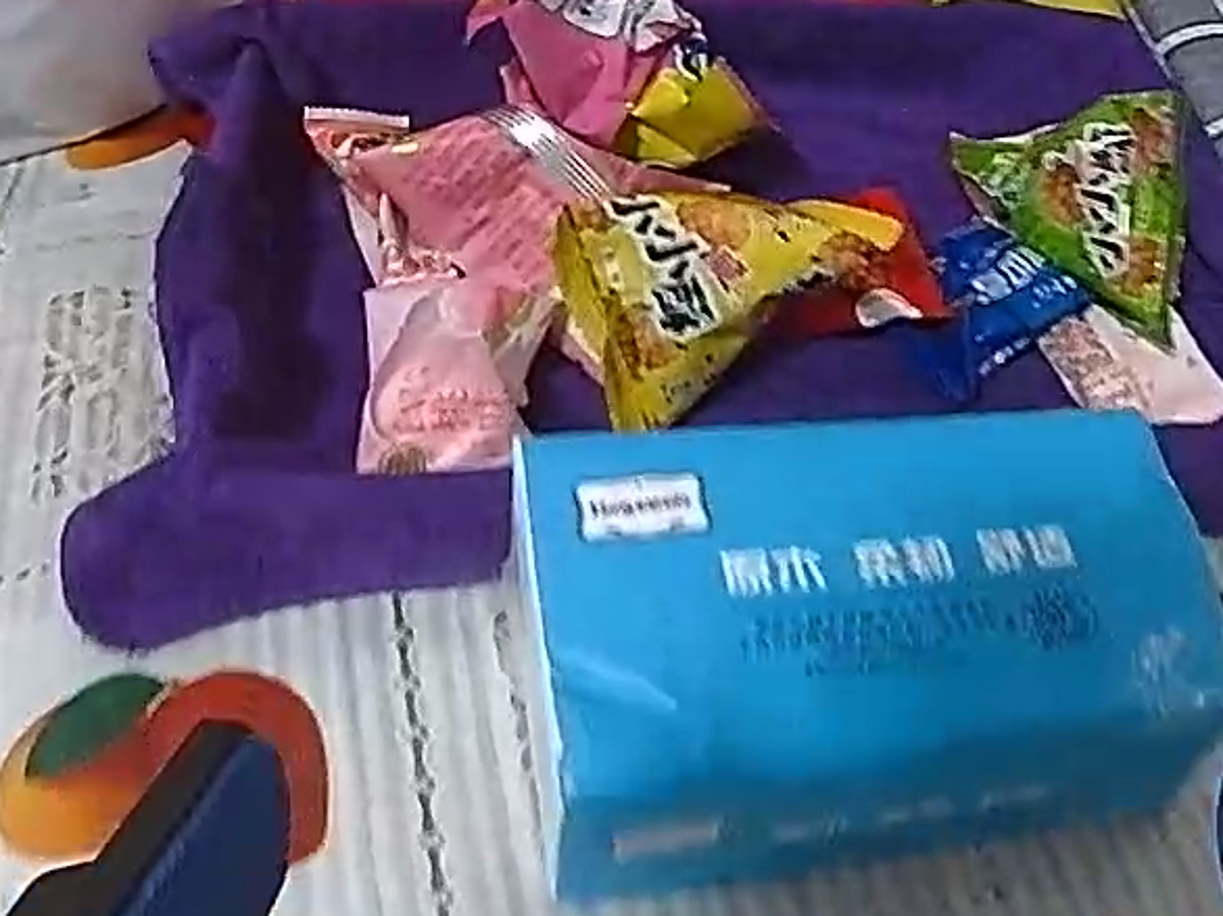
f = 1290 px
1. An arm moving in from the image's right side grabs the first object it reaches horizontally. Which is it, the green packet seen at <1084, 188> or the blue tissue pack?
the green packet
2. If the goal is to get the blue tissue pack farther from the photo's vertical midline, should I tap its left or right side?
left
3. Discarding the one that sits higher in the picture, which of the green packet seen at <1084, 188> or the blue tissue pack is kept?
the blue tissue pack
